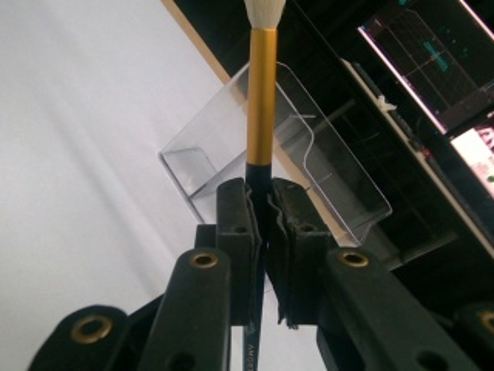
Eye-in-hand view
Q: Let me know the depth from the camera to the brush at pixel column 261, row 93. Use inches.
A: Somewhere near 3.9in.
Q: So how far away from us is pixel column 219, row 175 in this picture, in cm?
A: That's 22.5cm.
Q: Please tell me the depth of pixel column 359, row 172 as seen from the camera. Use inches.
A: Roughly 9.5in from the viewpoint.
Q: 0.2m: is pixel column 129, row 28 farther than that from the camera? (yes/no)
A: Yes
